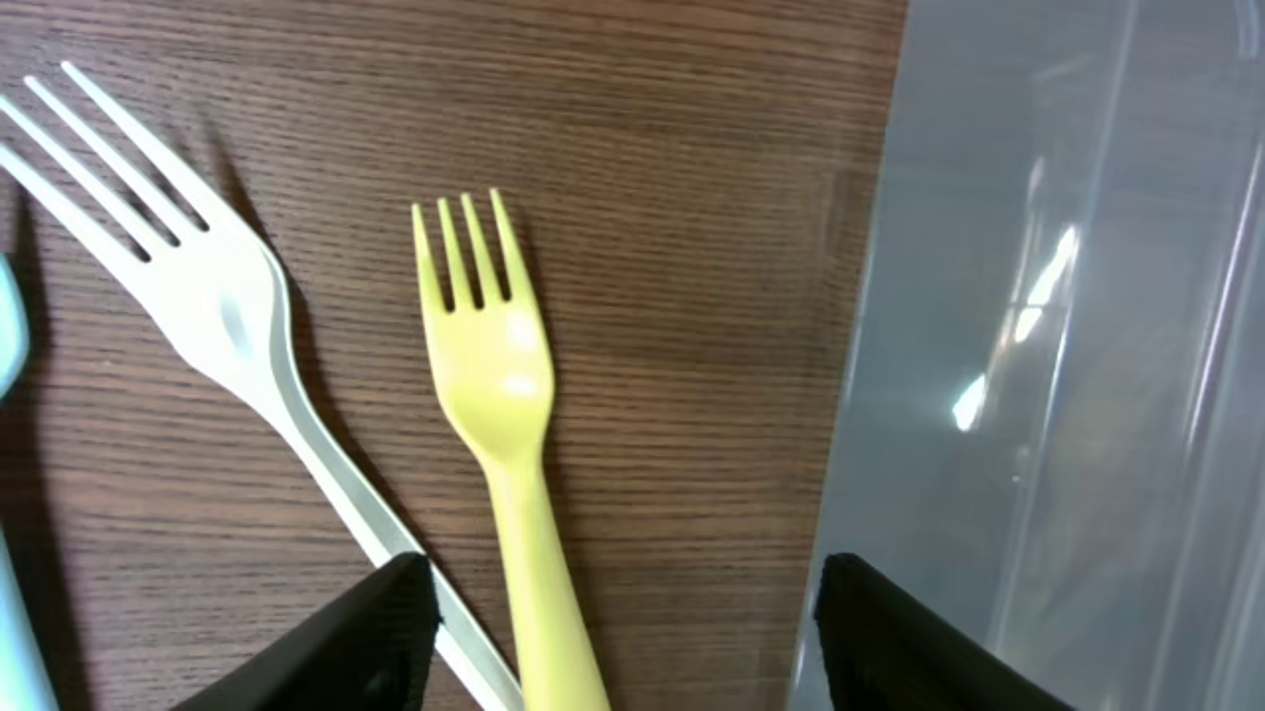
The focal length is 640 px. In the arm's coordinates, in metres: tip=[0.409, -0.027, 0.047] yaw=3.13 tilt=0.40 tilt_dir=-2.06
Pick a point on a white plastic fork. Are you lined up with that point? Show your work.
White plastic fork: at (208, 285)
Going straight down, the gripper lands at: (582, 472)
Error right in the image ≈ -0.078 m
Error up in the image ≈ 0.044 m
Image right, in the arm's axes = (cos(yaw), sin(yaw)) = (cos(3.13), sin(3.13)) = (-1.000, 0.012)
Image up, in the arm's axes = (-sin(yaw), cos(yaw)) = (-0.012, -1.000)
Move = error right · image right + error up · image up = -0.078 · (-1.000, 0.012) + 0.044 · (-0.012, -1.000) = (0.077, -0.045) m
Target = tip + move = (0.409, -0.027) + (0.077, -0.045) = (0.486, -0.072) m
Length of the move = √(0.077² + (-0.045)²) = 0.089 m
Lined up (within 0.02 m)? 0.089 ≥ 0.02, so no
